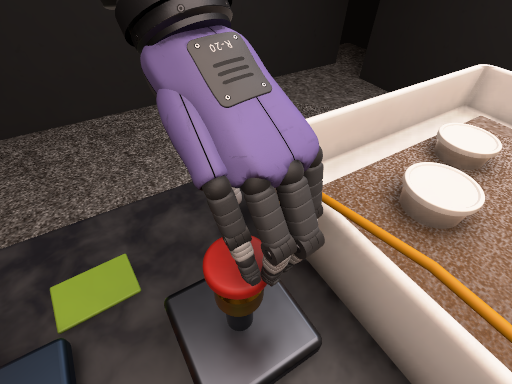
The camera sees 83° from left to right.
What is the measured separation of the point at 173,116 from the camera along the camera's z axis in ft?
0.483

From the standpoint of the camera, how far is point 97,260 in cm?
35.5

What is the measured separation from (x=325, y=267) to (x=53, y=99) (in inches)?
84.37

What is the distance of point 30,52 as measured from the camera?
163.5 cm

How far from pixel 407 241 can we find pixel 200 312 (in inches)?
10.18

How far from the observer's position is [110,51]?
1.835 metres

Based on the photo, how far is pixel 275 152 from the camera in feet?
0.482

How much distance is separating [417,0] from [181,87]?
2.552 metres

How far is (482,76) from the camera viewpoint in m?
0.605

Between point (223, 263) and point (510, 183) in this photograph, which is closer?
point (223, 263)

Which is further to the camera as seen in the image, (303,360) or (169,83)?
(303,360)

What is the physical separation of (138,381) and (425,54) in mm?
2555

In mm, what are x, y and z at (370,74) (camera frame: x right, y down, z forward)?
(1013, -1039, 2545)

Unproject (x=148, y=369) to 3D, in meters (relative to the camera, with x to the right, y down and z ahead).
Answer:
(-0.102, 0.168, 0.272)

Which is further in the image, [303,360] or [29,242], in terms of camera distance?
[29,242]

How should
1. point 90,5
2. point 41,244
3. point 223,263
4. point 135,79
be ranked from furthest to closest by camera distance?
point 135,79 > point 90,5 > point 41,244 > point 223,263

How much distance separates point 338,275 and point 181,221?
22.0 cm

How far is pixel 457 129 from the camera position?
482 millimetres

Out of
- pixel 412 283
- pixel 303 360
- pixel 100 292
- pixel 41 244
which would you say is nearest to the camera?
pixel 412 283

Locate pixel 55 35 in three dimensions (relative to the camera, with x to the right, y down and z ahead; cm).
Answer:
(-114.8, -89.6, 164.7)

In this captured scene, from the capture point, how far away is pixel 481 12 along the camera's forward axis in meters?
1.738

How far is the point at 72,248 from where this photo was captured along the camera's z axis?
367 mm

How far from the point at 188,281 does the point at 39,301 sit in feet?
0.528
